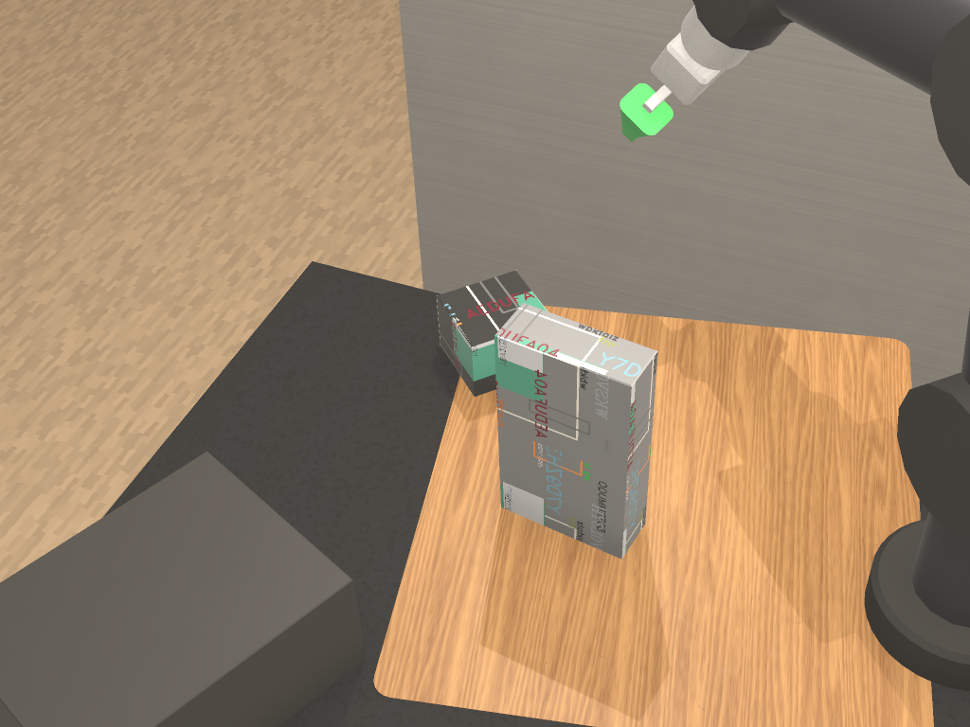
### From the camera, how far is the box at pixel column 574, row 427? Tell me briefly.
86.2 cm from the camera.

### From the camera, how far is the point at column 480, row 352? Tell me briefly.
101.6 cm from the camera.

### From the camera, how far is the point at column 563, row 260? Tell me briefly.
135.9 cm from the camera.

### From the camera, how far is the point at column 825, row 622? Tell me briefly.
88.0 cm from the camera.

